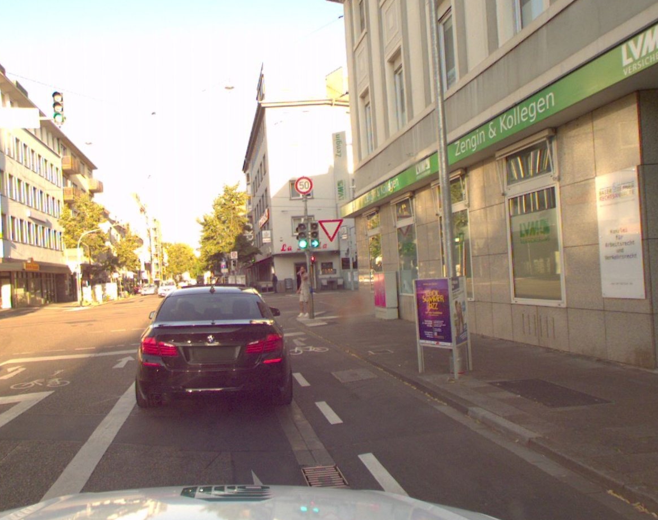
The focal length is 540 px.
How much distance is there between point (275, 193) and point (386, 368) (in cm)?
3981

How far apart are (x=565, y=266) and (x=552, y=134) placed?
1.91 meters

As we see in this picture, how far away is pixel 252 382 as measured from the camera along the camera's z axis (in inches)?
227

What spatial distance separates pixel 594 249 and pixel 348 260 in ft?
133

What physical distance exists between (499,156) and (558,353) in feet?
11.2

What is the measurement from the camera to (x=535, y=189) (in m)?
9.39

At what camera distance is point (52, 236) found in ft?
149

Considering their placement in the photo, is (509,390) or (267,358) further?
(509,390)

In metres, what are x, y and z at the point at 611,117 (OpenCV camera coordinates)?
(3.39, -1.74, 7.78)

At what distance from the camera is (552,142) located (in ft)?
29.0

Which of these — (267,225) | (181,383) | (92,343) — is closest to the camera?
(181,383)

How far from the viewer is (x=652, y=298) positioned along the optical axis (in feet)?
24.0

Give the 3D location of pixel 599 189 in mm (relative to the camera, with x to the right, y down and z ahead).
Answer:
(3360, -879, 7973)

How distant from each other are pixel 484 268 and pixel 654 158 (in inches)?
158

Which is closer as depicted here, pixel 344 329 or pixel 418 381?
pixel 418 381

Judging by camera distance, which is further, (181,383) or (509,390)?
(509,390)

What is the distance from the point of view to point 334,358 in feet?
31.7

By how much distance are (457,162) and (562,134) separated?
98.7 inches

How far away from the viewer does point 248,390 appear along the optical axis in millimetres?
5695

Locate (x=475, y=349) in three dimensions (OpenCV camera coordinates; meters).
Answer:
(2.27, 1.46, 9.57)

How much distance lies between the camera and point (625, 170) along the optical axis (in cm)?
752

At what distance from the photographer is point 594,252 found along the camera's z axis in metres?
8.16

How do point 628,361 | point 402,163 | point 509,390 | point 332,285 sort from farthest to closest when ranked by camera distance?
point 332,285 → point 402,163 → point 628,361 → point 509,390
